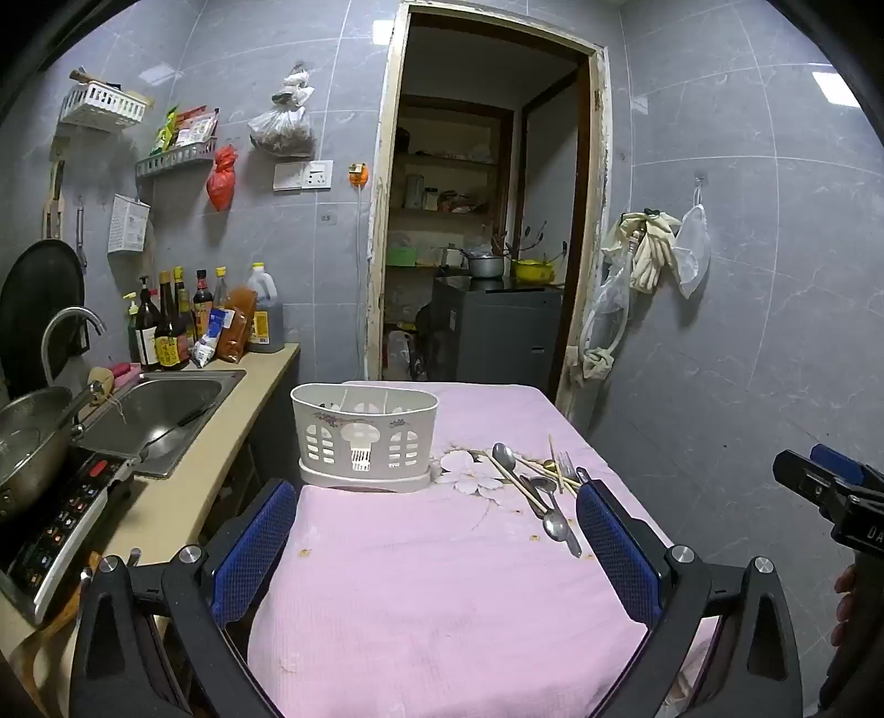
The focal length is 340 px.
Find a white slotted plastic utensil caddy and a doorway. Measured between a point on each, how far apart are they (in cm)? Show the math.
White slotted plastic utensil caddy: at (369, 437), depth ≈ 40.4 cm
Doorway: at (456, 98), depth ≈ 164.1 cm
Difference in the image plane ≈ 194.5 cm
Depth difference = 164.1 - 40.4 = 123.7 cm
Straight-line distance = sqrt(difference in the image plane^2 + depth difference^2) = sqrt(194.5^2 + 123.7^2) = 230.5 cm
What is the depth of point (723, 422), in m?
0.63
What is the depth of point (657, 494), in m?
0.85
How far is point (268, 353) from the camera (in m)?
0.87
